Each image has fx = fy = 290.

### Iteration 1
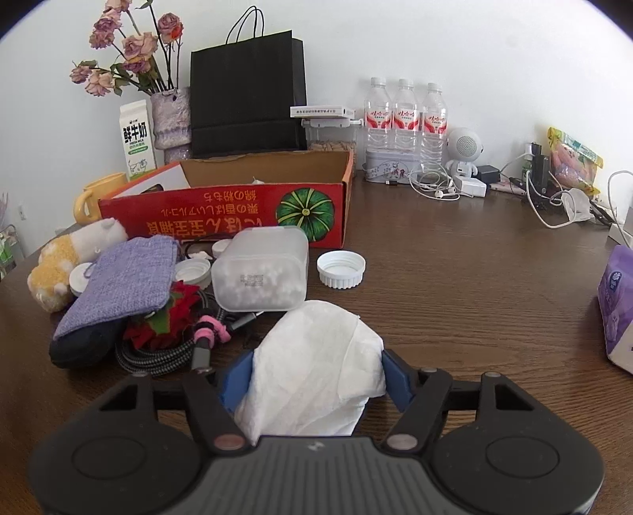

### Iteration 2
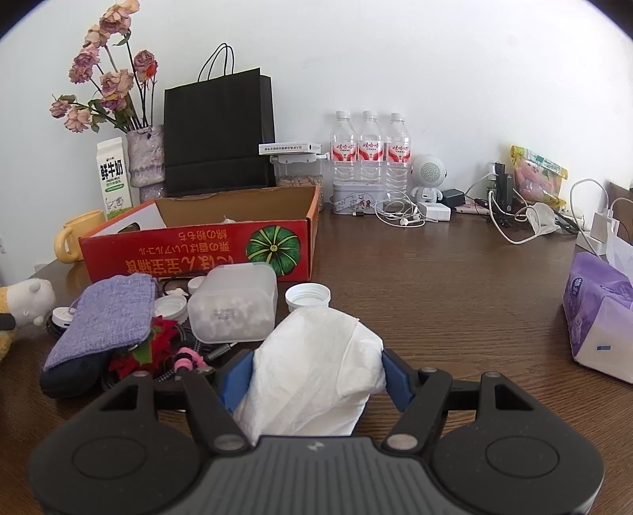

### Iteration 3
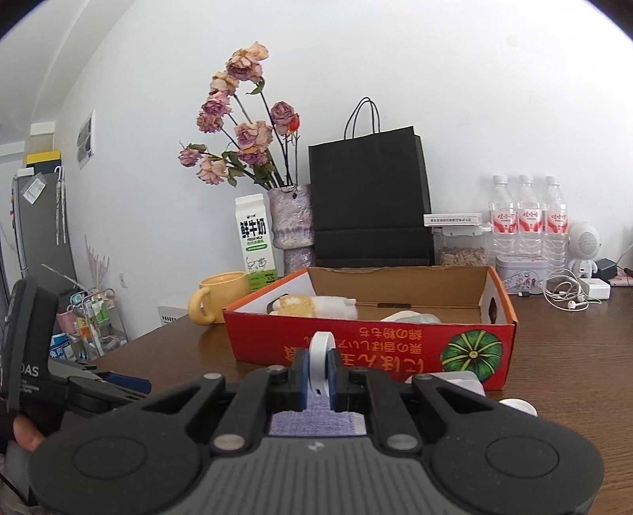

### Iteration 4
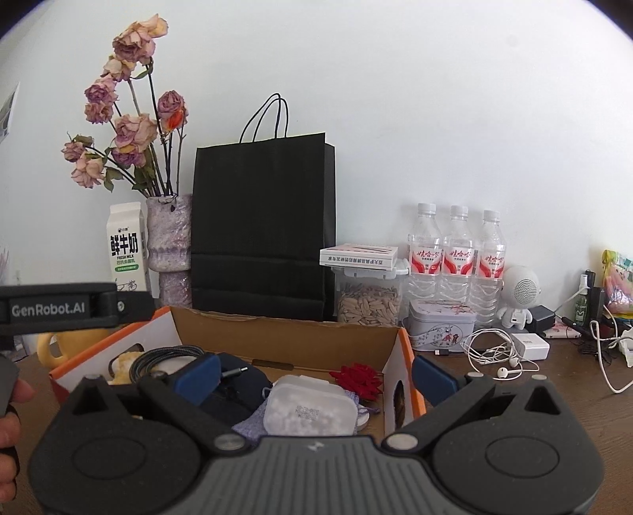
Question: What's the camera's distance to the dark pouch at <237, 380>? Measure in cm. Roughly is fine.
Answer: 26

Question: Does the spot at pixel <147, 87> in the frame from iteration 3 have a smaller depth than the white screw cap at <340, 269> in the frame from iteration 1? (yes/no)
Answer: no

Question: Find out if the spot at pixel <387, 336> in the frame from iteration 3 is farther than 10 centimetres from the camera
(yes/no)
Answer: yes

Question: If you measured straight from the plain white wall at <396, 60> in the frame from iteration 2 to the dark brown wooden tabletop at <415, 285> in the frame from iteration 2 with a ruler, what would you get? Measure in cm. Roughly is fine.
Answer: 59

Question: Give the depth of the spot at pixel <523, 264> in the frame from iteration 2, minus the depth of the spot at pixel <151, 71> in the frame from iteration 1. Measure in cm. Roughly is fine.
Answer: -9

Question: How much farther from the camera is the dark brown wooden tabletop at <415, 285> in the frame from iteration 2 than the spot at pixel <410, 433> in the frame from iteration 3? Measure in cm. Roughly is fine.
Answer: 25

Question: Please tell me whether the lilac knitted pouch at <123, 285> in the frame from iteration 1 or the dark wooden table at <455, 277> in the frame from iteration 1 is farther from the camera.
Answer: dark wooden table

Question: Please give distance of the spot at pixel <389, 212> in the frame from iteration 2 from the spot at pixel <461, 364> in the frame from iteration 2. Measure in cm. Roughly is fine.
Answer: 43

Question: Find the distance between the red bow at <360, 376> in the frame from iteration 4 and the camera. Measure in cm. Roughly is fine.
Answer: 30

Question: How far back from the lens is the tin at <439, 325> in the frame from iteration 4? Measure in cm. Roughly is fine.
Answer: 42

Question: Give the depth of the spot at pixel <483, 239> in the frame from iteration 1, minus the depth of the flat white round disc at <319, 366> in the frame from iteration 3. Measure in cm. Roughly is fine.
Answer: 21

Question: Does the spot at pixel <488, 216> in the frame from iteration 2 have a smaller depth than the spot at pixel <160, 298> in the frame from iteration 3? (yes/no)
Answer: yes

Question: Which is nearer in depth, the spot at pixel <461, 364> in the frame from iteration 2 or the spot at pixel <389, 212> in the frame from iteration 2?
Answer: spot at pixel <461, 364> in the frame from iteration 2

